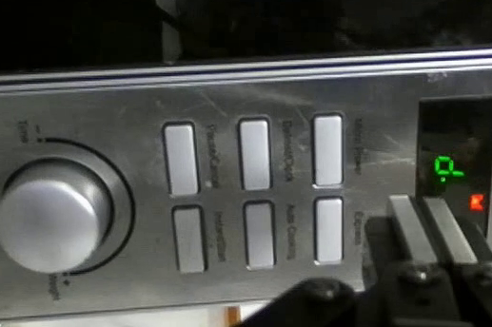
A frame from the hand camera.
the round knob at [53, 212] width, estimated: 3 cm
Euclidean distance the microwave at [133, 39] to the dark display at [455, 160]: 10 cm
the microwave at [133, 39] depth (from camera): 20 cm
